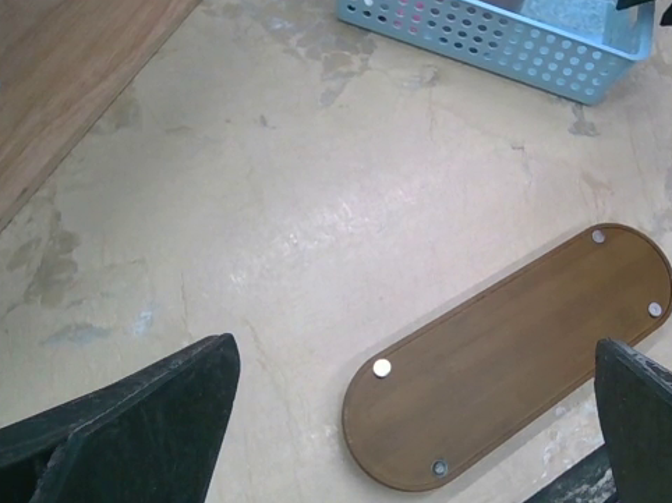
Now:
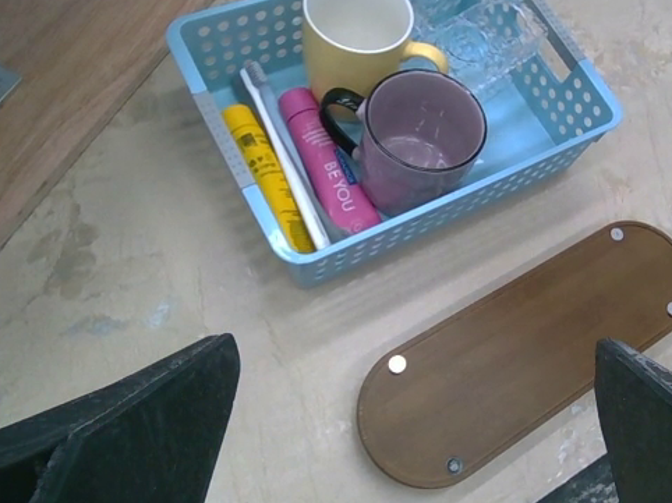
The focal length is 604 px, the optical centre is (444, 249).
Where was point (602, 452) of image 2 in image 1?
[587, 452]
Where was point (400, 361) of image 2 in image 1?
[385, 365]
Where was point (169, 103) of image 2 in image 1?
[151, 110]
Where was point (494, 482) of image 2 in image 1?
[479, 484]
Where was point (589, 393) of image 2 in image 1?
[573, 394]
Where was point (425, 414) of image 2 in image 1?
[411, 417]
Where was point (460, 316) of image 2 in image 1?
[444, 320]
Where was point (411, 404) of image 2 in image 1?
[397, 408]
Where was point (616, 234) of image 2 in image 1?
[598, 237]
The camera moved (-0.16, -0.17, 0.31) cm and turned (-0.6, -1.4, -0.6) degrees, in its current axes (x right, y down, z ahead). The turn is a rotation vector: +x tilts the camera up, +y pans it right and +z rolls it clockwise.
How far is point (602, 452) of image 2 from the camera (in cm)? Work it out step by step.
Same point in image 1: (587, 452)
Lens distortion: small
Corrected for the turn = (587, 452) rotated by (0.6, 1.4, 0.6) degrees = (600, 448)
Parallax in y = 448 - 452 = -4 px, too small to triangulate
Depth: about 46.1 cm
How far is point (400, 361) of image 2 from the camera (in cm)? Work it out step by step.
Same point in image 1: (385, 365)
Lens distortion: small
Corrected for the turn = (385, 365) rotated by (0.6, 1.4, 0.6) degrees = (399, 358)
Parallax in y = 358 - 361 = -3 px, too small to triangulate
Depth: about 42.8 cm
